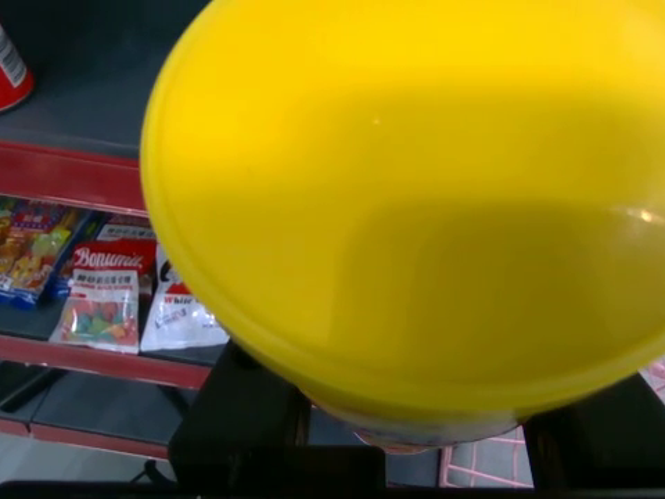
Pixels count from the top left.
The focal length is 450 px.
Query: Need the farther of the spot at (114, 287) and the spot at (63, 79) from the camera.
Result: The spot at (114, 287).
Query: Distance from the spot at (179, 300) to the spot at (92, 187) (centimetres)?
Result: 38.1 cm.
Query: Could you work out the distance between the spot at (58, 330) and the spot at (63, 79) (centimetres)?
Result: 45.0 cm.
Query: Along the viewing direction, how far away is the spot at (65, 222) (centimetres)?
Result: 76.5 cm.
Query: Distance of the spot at (179, 300) from the lens (centimetres)?
Result: 68.6 cm.
Query: The spot at (7, 182) — depth (centimetres)?
Result: 33.8 cm.
Query: depth check: the spot at (92, 187) beyond the spot at (58, 330)? Write 1 for yes and 0 for no.
Result: 0
Query: What's the as-the-crow-flies distance from the spot at (7, 182) to the spot at (65, 222) (centimetres)?
Result: 47.0 cm.
